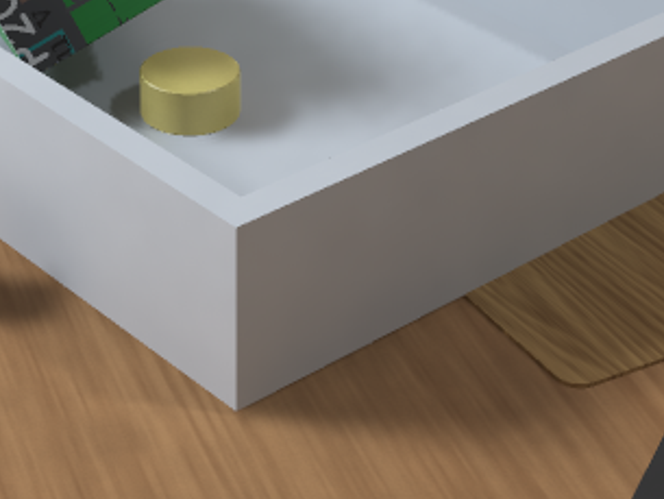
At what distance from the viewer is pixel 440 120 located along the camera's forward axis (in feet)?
2.314

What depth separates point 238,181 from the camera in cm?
80.6

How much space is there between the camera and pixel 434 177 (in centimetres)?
70.4

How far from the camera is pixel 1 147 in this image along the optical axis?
74.4 centimetres

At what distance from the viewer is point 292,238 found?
0.665 metres

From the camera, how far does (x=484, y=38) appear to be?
0.920 m

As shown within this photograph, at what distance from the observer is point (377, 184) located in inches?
26.91

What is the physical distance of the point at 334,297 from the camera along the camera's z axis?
2.276ft

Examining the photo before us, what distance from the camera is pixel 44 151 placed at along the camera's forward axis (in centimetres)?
72.0
